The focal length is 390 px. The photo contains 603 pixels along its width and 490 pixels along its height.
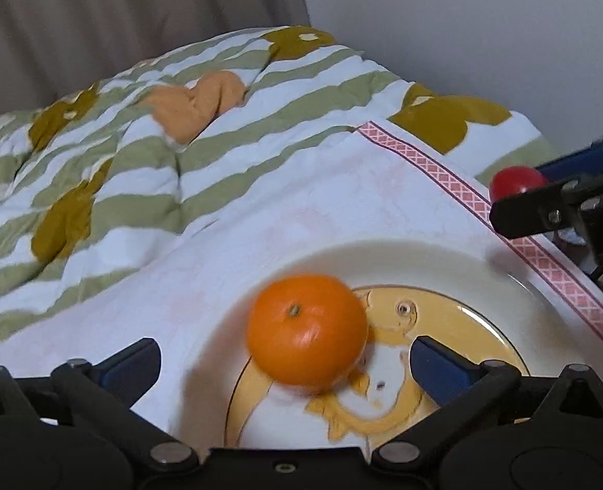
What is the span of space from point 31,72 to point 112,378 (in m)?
1.313

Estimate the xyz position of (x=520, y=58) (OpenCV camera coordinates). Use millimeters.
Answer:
(437, -370, 617)

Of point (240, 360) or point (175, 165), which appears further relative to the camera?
point (175, 165)

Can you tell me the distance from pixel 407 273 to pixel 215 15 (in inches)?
51.51

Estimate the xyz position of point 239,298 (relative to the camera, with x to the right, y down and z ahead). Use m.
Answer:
(-0.032, 0.028, 0.199)

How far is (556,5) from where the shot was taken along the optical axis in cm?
47.5

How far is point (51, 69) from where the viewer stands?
3.227 feet

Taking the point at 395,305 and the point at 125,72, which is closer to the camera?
the point at 395,305

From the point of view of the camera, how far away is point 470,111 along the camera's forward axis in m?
0.479

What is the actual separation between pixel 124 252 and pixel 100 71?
953mm

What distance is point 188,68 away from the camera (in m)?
0.913

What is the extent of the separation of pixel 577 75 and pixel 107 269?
0.831 m

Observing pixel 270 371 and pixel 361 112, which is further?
pixel 361 112

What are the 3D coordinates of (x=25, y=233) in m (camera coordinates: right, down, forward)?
(-0.493, -0.024, 0.570)

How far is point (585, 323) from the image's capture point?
0.191 metres

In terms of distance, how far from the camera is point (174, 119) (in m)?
0.693

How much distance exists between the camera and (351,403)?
0.612 feet

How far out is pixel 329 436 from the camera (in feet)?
0.580

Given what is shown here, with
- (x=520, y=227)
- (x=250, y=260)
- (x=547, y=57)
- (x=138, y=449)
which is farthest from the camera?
(x=547, y=57)

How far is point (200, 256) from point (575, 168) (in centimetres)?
24.1

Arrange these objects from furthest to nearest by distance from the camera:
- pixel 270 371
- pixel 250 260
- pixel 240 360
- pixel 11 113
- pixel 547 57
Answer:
pixel 11 113, pixel 547 57, pixel 250 260, pixel 240 360, pixel 270 371

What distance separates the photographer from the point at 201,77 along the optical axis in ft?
2.707

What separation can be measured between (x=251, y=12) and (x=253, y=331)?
1.374 meters
